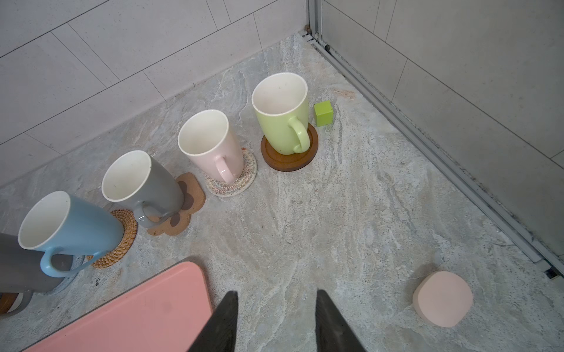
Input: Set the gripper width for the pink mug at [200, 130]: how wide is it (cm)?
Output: 7.1 centimeters
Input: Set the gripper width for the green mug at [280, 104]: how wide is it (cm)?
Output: 7.5 centimeters
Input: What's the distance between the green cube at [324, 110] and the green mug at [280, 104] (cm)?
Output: 8.4 centimeters
